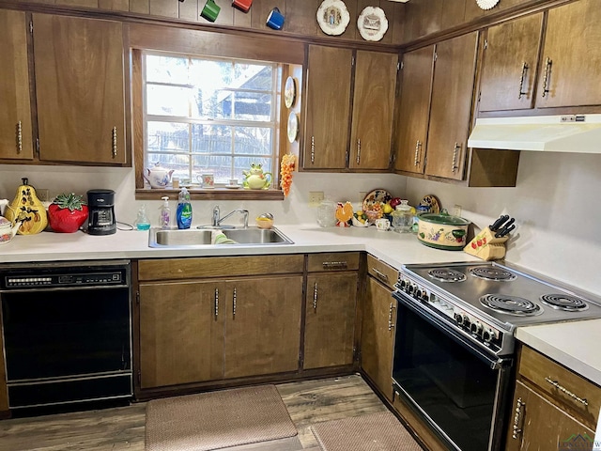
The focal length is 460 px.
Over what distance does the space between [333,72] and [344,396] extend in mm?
2048

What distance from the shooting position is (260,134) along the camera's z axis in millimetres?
3346

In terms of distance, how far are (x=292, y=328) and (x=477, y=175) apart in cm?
140

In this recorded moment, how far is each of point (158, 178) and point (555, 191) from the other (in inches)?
92.6

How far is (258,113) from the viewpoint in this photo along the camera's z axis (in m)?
3.31

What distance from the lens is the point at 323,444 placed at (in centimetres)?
237

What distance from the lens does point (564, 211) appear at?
226 cm

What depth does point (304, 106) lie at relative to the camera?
9.89ft

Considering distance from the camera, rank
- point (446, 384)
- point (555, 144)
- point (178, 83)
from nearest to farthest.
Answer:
1. point (555, 144)
2. point (446, 384)
3. point (178, 83)

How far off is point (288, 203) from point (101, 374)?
1628mm

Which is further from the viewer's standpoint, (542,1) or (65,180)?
(65,180)

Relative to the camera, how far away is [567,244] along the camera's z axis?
2246mm

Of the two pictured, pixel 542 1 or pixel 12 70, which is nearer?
pixel 542 1

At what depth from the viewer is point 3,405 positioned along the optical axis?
243 cm

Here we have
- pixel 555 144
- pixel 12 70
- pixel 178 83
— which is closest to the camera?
pixel 555 144

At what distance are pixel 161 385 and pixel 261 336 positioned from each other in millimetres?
634

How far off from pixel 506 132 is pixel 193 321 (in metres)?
1.92

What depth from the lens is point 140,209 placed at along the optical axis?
3.04 meters

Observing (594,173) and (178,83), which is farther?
(178,83)

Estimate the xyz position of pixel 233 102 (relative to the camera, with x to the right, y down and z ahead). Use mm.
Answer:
(-470, -858, 3236)

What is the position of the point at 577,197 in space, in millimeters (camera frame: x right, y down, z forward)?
(1316, -131, 2191)

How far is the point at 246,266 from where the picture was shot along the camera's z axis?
2.68 metres

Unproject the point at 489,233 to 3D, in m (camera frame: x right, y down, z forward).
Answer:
(1.06, 0.04, 2.58)
